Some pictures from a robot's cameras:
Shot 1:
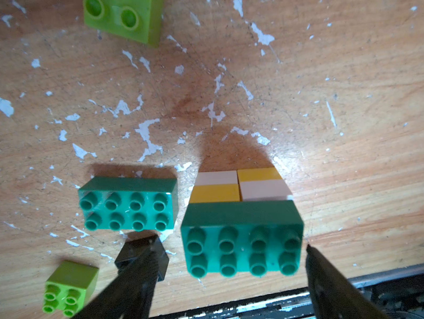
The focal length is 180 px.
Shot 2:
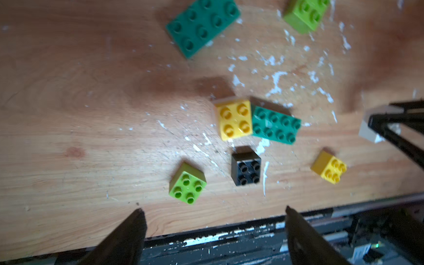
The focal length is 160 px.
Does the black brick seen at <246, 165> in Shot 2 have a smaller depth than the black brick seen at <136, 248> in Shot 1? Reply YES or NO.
NO

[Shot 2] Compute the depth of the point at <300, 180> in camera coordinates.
approx. 24.9 centimetres

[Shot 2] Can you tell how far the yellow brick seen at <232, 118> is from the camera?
approx. 15.2 centimetres

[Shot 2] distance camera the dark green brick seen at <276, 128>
approx. 19.0 centimetres

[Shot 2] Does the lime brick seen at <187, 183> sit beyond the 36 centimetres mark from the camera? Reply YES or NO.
NO

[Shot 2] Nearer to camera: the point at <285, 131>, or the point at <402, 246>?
the point at <285, 131>

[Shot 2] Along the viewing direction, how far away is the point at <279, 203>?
approx. 25.2 centimetres

